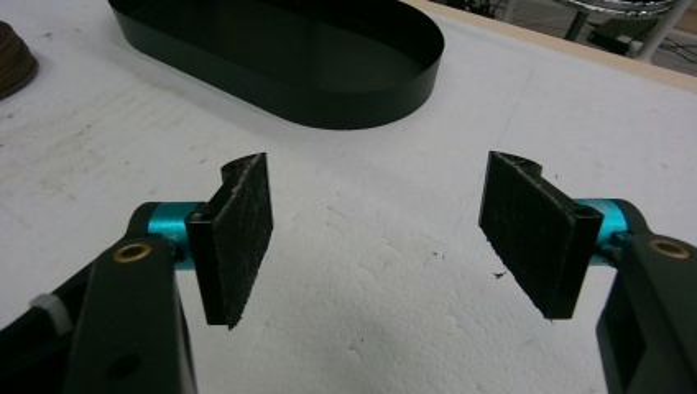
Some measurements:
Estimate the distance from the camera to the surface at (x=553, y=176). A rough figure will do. About 22cm.
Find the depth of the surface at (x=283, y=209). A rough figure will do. About 19cm.
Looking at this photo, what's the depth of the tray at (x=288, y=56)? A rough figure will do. About 30cm.
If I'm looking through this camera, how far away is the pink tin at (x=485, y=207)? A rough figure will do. I don't see the pink tin anywhere in the frame.
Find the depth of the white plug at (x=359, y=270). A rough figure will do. I don't see a white plug.
